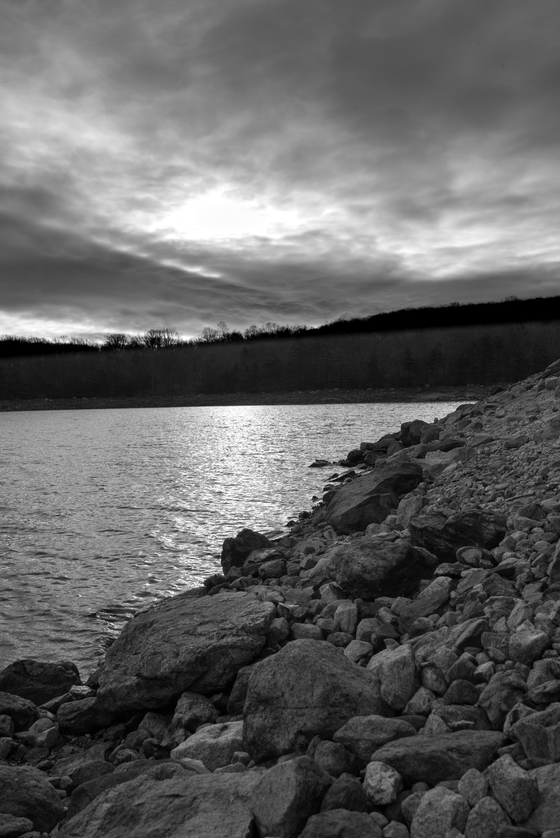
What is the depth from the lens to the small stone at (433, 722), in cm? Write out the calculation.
Opposite edges: (419, 731), (450, 731)
Actual size across the view ≈ 19.5 cm
Size in pixels = 450 − 419 = 31 px
Focal length ≈ 580 px
Depth = focal length × actual size / size in pixels = 580 × 19.5 / 31 = 364.8 cm
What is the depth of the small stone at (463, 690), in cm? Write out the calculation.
Opposite edges: (443, 696), (479, 695)
Actual size across the view ≈ 24.0 cm
Size in pixels = √((479 − 443)² + (696 − 695)²) = 36 px
Depth = focal length × actual size / size in pixels = 580 × 24.0 / 36 = 386.7 cm
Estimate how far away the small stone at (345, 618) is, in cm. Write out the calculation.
Opposite edges: (347, 599), (347, 632)
Actual size across the view ≈ 32.9 cm
Size in pixels = 632 − 599 = 33 px
Depth = focal length × actual size / size in pixels = 580 × 32.9 / 33 = 578.2 cm
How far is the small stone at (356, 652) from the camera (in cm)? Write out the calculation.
Opposite edges: (343, 651), (372, 651)
Actual size across the view ≈ 25.3 cm
Size in pixels = 372 − 343 = 29 px
Depth = focal length × actual size / size in pixels = 580 × 25.3 / 29 = 506.0 cm
